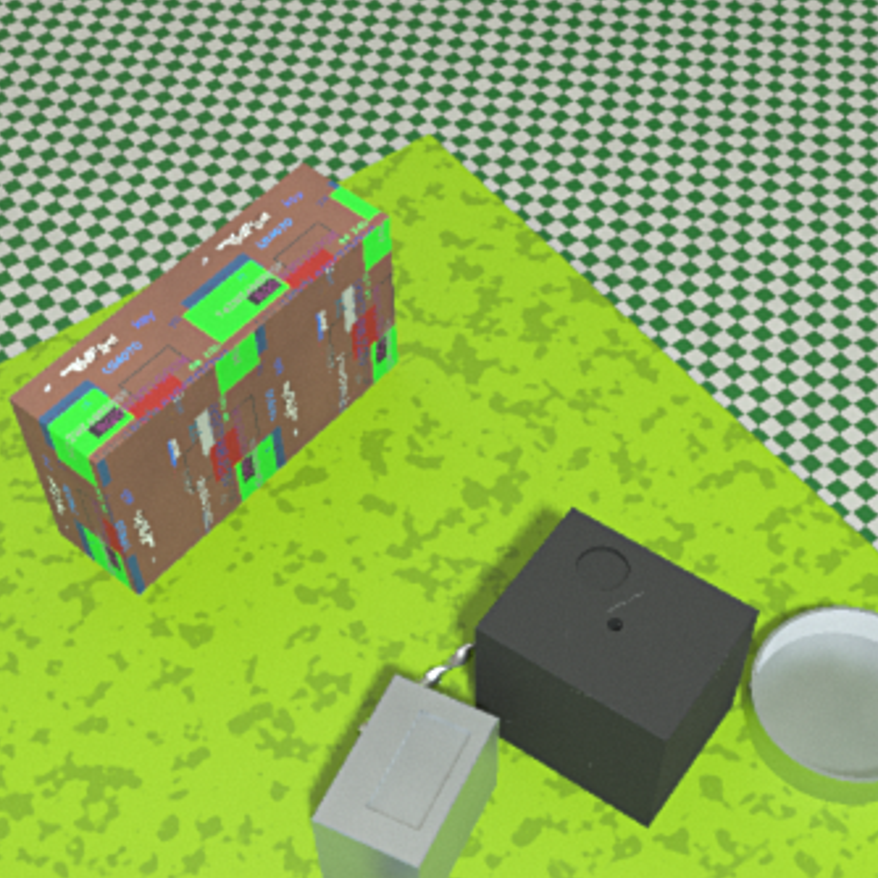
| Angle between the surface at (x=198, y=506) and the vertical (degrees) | 0 |
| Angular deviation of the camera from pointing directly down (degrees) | 37 |
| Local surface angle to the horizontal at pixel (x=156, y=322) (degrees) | 0 |
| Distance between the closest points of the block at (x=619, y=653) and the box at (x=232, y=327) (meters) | 0.132 |
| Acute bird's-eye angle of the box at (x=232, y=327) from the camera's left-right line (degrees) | 49 |
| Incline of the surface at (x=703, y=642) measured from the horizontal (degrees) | 0 |
